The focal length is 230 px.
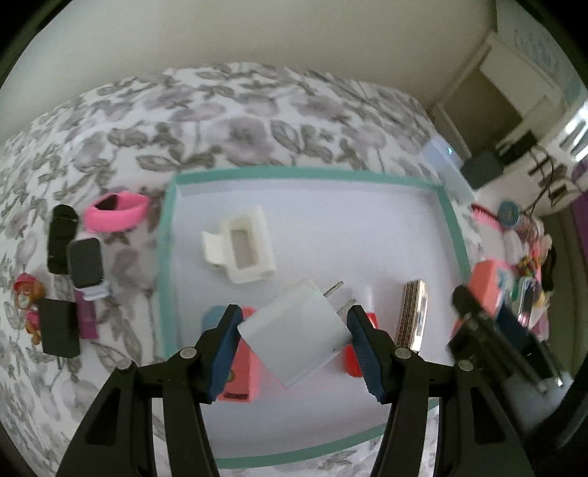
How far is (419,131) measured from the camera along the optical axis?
0.305 m

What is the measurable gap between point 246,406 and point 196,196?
0.604 feet

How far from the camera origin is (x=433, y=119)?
0.413m

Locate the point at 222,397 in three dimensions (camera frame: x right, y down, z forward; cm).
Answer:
(-4.8, 10.0, 12.7)

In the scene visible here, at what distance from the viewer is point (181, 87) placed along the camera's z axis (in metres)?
0.236

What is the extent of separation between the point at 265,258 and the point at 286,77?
1.006ft

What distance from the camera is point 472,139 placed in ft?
1.474

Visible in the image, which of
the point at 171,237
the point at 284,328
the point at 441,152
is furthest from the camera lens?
the point at 441,152

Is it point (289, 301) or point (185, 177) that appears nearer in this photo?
point (289, 301)

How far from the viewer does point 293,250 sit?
0.628 ft

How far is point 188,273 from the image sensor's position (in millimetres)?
169

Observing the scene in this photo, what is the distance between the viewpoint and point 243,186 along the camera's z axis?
0.193 meters

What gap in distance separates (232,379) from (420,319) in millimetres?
163

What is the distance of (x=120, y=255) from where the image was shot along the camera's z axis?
161 mm

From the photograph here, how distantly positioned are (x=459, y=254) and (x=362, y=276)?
0.133 m

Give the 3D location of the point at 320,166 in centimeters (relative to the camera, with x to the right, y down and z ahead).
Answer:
(2.9, -9.3, 23.1)

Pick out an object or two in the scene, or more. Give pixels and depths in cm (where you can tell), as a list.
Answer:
- small pup figurine (28, 297)
- metallic harmonica (412, 314): 17.6 cm
- pink band (116, 211)
- white plug charger (294, 332): 9.9 cm
- teal-rimmed white tray (165, 235): 15.0 cm
- smartwatch (86, 264)

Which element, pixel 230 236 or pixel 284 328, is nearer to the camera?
pixel 284 328
